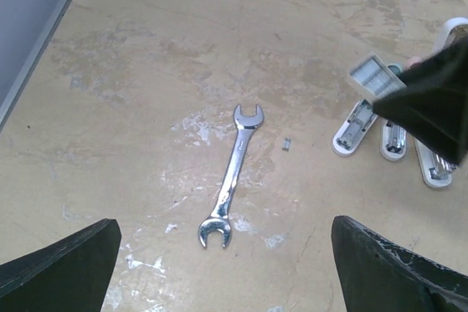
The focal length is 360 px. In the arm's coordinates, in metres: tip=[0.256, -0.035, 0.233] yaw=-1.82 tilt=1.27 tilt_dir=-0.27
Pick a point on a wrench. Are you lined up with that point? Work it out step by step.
Wrench: pixel (216, 224)
Going straight down, the gripper lands at: (224, 285)
Gap right in the picture ≈ -0.009 m
Gap up in the picture ≈ 0.059 m
Picture right, in the arm's axes = (cos(yaw), sin(yaw)) = (cos(-1.82), sin(-1.82)) = (-0.247, -0.969)
Picture up, in the arm's axes = (-sin(yaw), cos(yaw)) = (0.969, -0.247)
Move = gap right × picture right + gap up × picture up = -0.009 × (-0.247, -0.969) + 0.059 × (0.969, -0.247) = (0.059, -0.006) m
New position = tip + move = (0.256, -0.035) + (0.059, -0.006) = (0.315, -0.041) m
Distance to move = √(0.059² + (-0.006)²) = 0.059 m
Lined up (within 0.02 m)? 0.059 ≥ 0.02, so no
